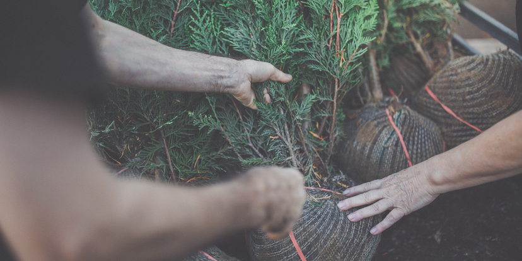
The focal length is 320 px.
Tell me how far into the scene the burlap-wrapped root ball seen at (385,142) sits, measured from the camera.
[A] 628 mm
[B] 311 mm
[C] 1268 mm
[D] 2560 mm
A
